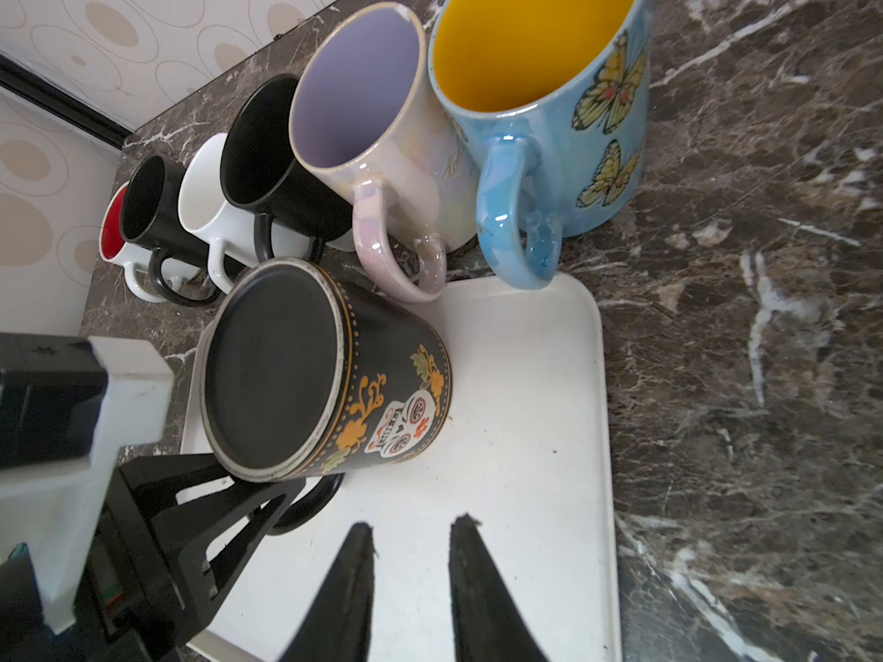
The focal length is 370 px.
With pixel columns counted from the left edge, is the centre column minus the black mug at x=252, y=159's column negative or positive? Format: JSON
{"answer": "positive"}

Taking min over x of the image's centre point and the black mug at x=252, y=159, which would be picked, the object or the centre? Format: JSON
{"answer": "the object"}

